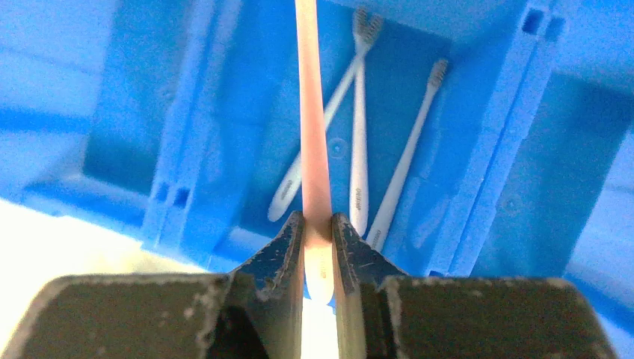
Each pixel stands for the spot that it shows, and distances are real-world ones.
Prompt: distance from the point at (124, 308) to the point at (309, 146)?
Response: Approximately 10.6 centimeters

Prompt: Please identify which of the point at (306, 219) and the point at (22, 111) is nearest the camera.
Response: The point at (306, 219)

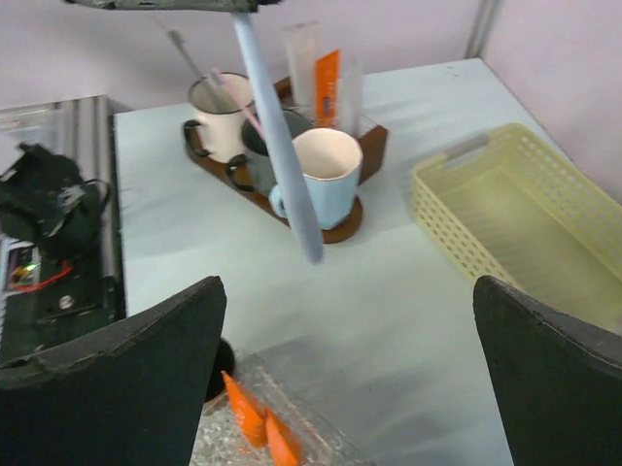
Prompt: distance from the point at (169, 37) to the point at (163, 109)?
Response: Approximately 11.5 centimeters

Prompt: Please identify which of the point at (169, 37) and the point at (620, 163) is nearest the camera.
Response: The point at (620, 163)

